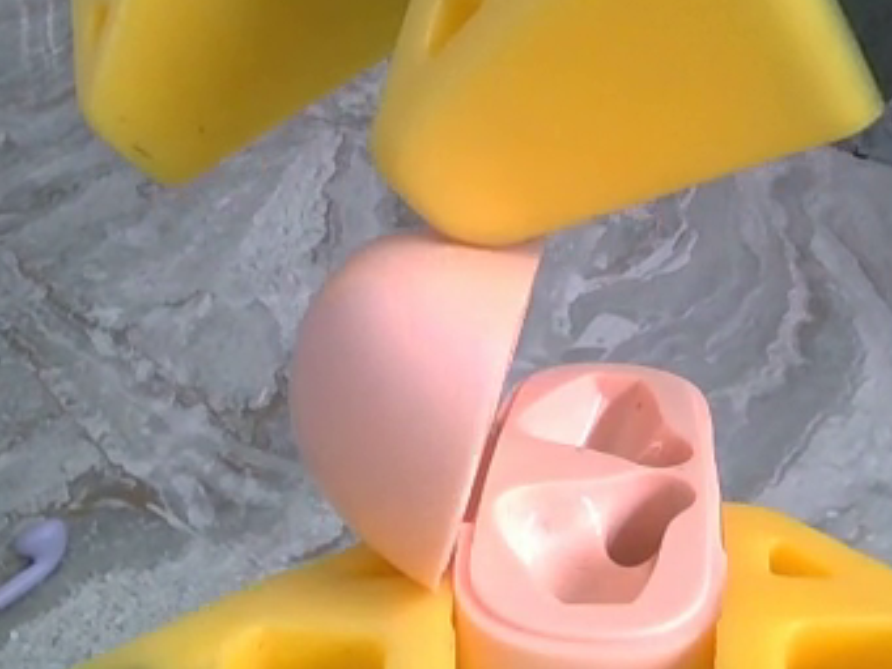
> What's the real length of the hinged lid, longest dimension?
0.9in
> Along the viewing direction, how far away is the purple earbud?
13.6in
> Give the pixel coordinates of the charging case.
589,612
